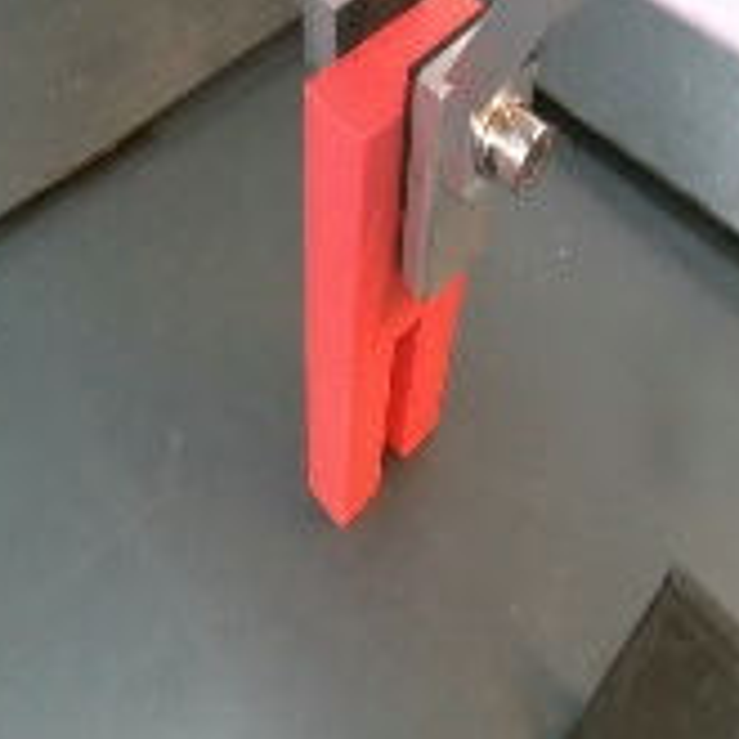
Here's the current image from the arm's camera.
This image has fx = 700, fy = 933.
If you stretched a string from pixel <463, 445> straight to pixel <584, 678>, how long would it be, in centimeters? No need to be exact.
Close to 6 centimeters.
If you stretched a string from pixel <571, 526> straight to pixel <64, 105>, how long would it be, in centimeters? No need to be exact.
Close to 20 centimeters.
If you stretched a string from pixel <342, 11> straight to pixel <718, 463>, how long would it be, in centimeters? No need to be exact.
Close to 15 centimeters.
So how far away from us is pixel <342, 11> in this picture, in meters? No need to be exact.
The camera is 0.13 meters from pixel <342, 11>.
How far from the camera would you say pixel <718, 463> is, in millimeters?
Somewhere near 211 millimeters.
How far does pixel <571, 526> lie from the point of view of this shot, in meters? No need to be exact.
Somewhere near 0.20 meters.
